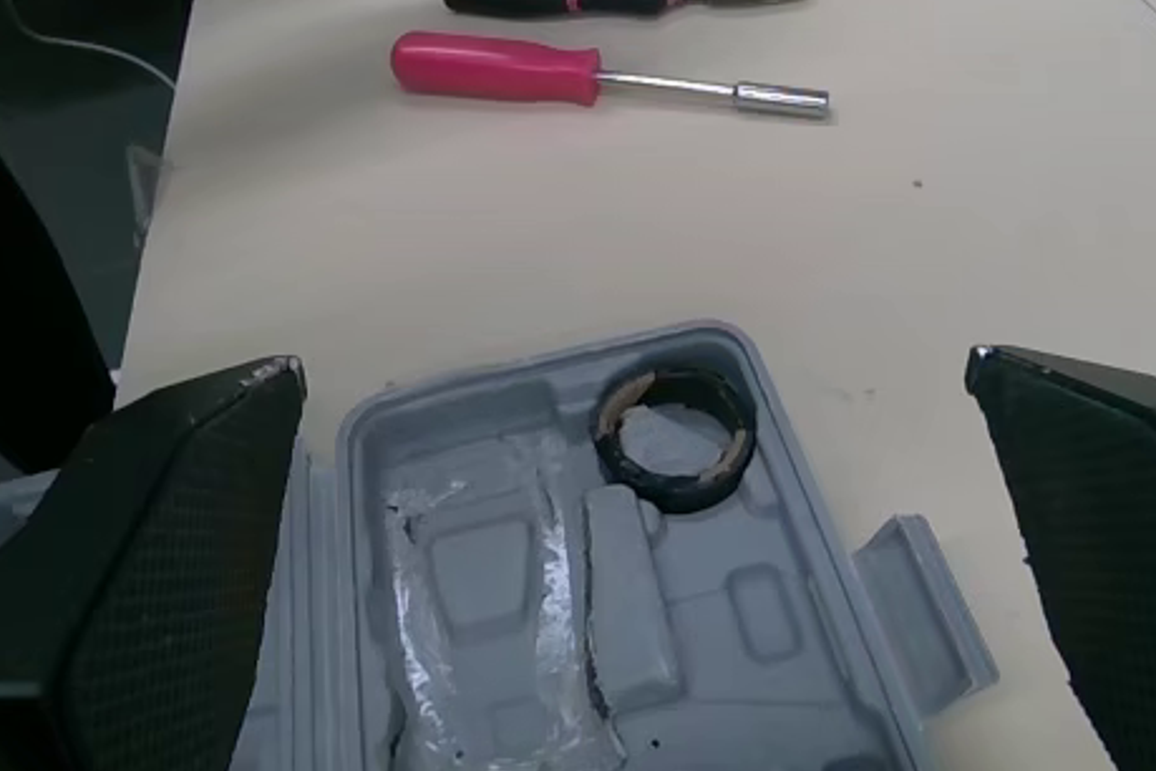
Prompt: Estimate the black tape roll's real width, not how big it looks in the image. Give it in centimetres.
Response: about 4.3 centimetres

